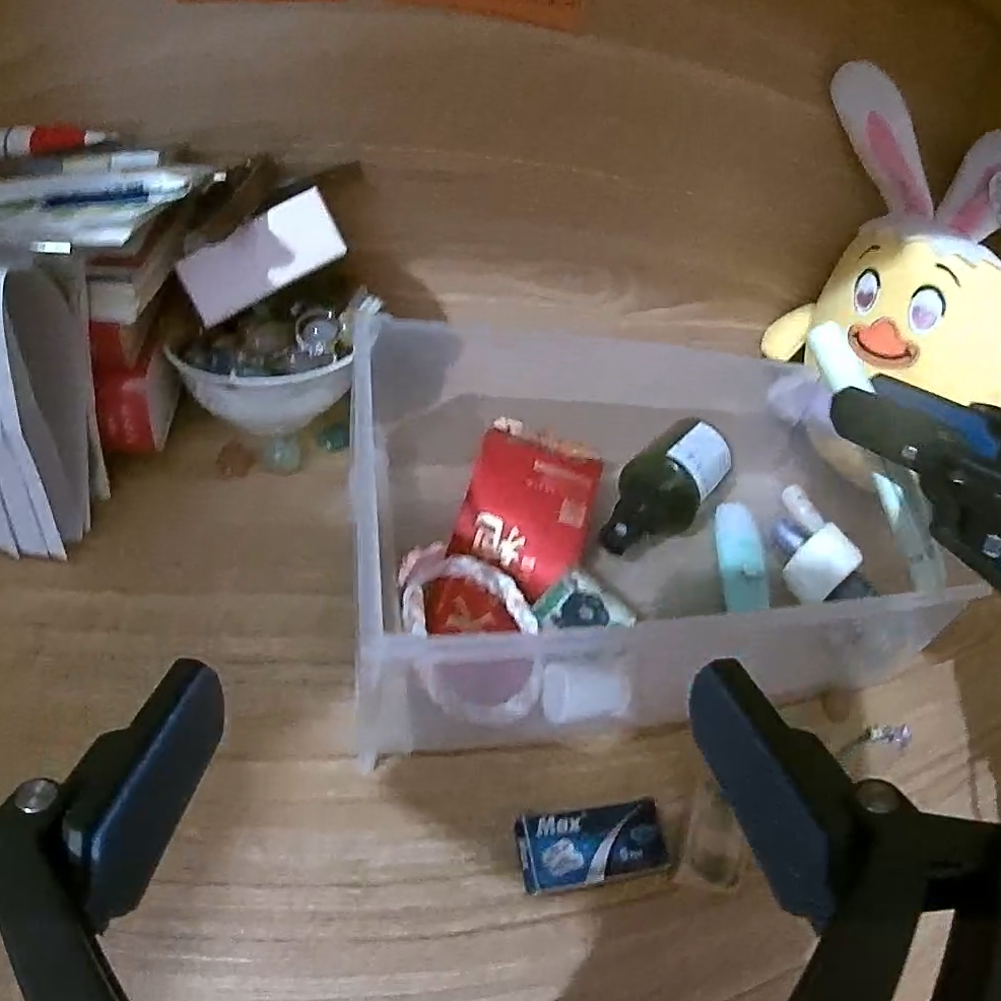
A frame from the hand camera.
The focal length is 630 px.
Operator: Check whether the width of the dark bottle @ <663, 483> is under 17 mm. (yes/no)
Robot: no
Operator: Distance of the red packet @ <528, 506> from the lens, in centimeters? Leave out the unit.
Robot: 26.4
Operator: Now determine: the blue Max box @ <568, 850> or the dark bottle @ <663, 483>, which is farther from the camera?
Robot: dark bottle
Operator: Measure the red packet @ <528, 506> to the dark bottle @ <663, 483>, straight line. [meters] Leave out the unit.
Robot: 0.063
